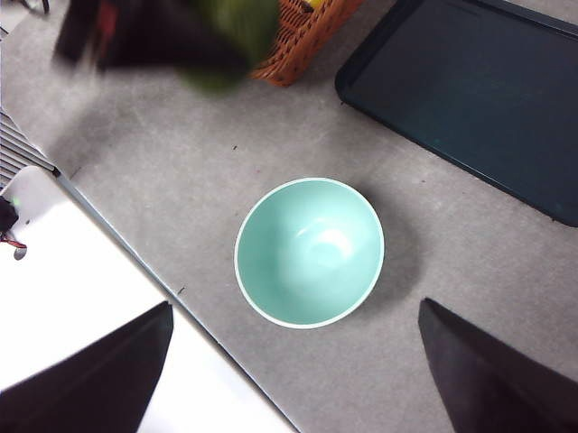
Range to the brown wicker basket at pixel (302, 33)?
~378 millimetres.
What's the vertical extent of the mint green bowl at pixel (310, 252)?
~54 millimetres.
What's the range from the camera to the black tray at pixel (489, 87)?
~367 millimetres.
